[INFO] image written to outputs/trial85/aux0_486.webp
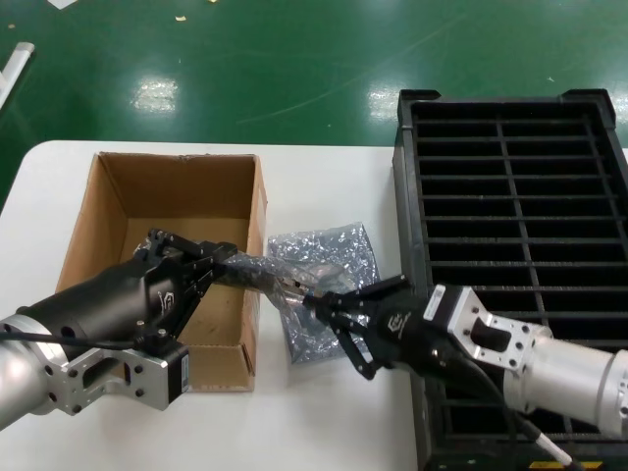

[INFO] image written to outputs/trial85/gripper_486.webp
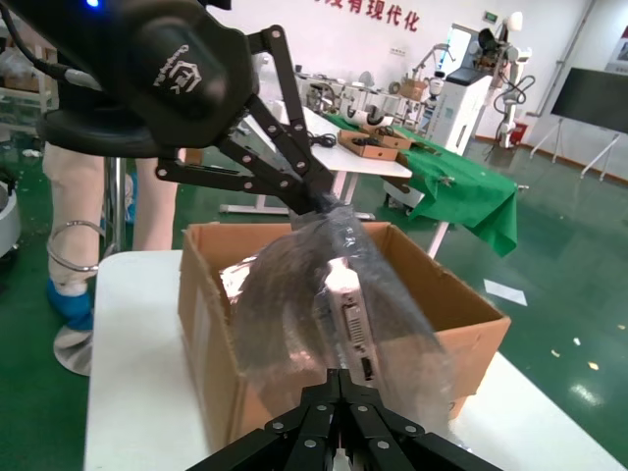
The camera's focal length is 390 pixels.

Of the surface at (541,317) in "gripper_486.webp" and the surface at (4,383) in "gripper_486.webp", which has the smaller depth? The surface at (4,383) in "gripper_486.webp"
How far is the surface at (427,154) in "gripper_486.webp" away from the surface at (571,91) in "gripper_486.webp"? Approx. 559 cm
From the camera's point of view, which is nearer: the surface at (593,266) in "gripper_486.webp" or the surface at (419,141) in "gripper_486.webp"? The surface at (419,141) in "gripper_486.webp"
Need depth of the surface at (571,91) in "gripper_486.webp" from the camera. Approx. 596 cm
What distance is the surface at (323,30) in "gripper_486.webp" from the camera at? Approx. 568 cm
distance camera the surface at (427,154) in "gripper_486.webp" Approx. 196 cm
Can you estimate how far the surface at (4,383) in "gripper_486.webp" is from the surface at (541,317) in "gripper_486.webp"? Approx. 248 cm
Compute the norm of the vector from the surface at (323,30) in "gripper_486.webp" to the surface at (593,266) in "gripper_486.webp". Approx. 473 cm
